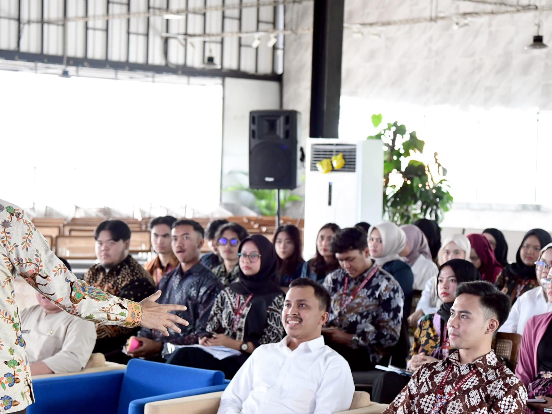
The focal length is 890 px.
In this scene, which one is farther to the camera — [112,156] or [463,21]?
[112,156]

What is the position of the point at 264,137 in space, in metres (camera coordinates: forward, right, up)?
(10.59, -0.14, 0.83)

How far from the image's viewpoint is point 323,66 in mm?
9090

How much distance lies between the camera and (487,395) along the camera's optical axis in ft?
10.2

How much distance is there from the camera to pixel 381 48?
17.4 meters

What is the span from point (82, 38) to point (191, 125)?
3063 millimetres

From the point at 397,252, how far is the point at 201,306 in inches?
75.9

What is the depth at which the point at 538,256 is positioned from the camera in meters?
6.10

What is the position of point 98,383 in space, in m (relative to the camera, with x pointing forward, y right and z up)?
(4.32, -0.87, -0.87)

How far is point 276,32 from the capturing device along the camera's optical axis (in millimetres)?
16314

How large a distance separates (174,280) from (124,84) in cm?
1262

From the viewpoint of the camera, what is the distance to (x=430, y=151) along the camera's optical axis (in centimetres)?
1658

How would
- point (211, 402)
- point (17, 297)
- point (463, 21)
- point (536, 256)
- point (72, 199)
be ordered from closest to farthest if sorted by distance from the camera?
point (211, 402), point (17, 297), point (536, 256), point (463, 21), point (72, 199)

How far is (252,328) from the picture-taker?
501 cm

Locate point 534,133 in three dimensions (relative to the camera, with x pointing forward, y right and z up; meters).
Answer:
(14.86, 4.28, 1.22)

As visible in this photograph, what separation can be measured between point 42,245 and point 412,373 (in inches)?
104

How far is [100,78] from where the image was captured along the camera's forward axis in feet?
56.7

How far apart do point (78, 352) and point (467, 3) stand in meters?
13.1

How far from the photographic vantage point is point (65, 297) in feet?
7.86

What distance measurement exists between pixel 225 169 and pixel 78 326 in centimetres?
1429

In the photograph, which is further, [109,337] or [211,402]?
[109,337]

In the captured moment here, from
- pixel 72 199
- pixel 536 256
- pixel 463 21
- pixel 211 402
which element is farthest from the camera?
pixel 72 199

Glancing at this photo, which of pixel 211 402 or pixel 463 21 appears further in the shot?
pixel 463 21
